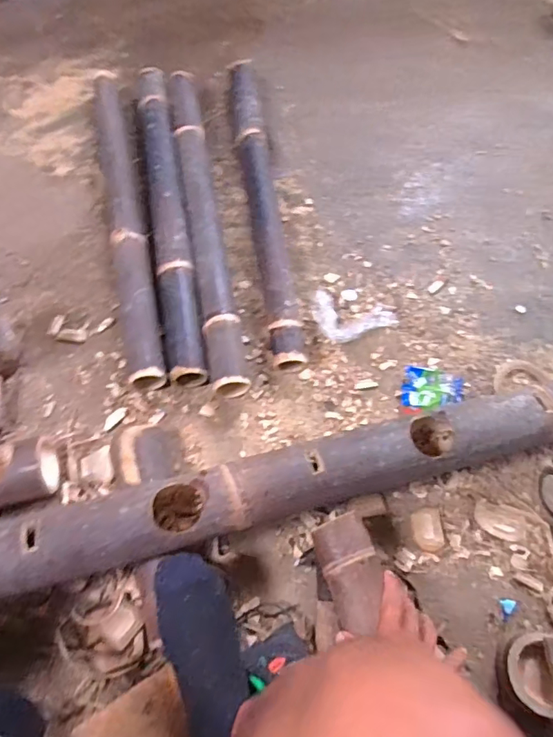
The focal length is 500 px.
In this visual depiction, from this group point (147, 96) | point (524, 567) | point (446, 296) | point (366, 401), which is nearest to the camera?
point (524, 567)

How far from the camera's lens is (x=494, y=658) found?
0.623 m

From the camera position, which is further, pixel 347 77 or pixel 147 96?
pixel 347 77

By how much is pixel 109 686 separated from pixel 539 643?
1.732 feet

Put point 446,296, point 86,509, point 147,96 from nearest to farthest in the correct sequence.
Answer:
point 86,509 < point 446,296 < point 147,96

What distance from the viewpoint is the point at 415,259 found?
913mm

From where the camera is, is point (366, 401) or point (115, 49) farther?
point (115, 49)

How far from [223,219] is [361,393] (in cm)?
41.9

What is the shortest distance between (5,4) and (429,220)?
112.8 cm

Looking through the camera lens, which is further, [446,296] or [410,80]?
[410,80]

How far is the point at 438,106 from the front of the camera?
1.111m

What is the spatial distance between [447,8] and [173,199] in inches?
36.56

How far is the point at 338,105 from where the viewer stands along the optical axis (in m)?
1.125

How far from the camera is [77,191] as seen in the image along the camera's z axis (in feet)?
3.125

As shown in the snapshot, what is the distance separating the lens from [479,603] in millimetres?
659

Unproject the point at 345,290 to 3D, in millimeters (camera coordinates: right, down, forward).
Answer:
(122, -138, 884)

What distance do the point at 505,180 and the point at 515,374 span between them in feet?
1.502

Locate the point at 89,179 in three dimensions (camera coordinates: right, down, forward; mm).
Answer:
(-366, -370, 973)

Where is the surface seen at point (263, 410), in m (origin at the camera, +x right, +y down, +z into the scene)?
(-0.021, 0.066, 0.773)

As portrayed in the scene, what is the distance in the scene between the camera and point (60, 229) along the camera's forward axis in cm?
90.2

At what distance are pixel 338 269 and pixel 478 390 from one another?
0.319 metres

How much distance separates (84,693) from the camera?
0.601 m

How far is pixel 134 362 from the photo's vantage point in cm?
75.1
